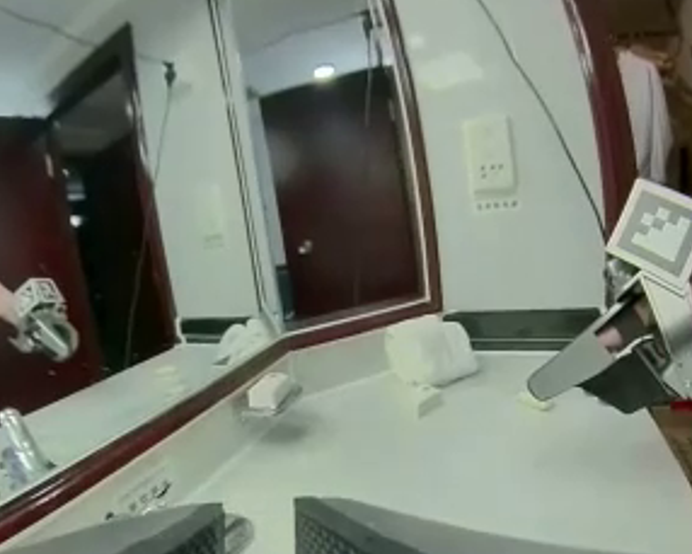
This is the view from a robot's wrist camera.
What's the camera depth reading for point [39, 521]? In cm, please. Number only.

21.0

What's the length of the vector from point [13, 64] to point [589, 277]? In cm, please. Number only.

217.4

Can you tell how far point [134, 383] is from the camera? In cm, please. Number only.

82.6

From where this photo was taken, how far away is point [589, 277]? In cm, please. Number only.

72.5

